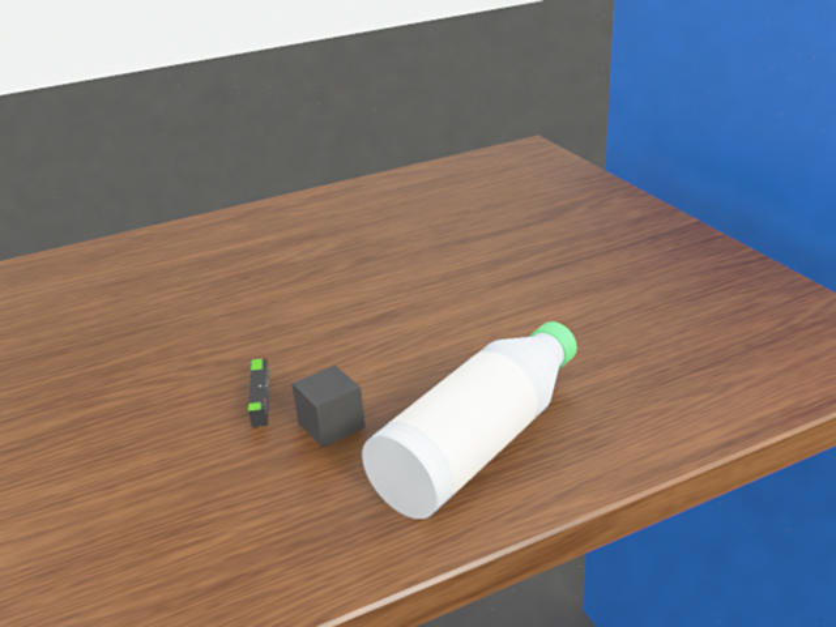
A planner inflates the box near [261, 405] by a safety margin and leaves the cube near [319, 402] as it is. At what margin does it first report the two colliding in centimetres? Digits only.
2.0

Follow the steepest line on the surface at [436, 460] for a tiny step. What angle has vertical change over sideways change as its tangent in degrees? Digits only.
52

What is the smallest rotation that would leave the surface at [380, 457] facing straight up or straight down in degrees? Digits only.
90

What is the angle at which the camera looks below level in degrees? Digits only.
31

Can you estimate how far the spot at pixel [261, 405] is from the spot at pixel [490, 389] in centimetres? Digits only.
15.8

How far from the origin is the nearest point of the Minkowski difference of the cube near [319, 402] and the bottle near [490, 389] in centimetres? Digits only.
4.4

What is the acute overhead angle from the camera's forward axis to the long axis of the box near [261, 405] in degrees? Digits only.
5

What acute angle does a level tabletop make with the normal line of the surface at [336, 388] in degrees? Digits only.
89

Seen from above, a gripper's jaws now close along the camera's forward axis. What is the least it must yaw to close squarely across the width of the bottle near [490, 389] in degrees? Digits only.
51

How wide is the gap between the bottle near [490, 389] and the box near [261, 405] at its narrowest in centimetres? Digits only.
9.8

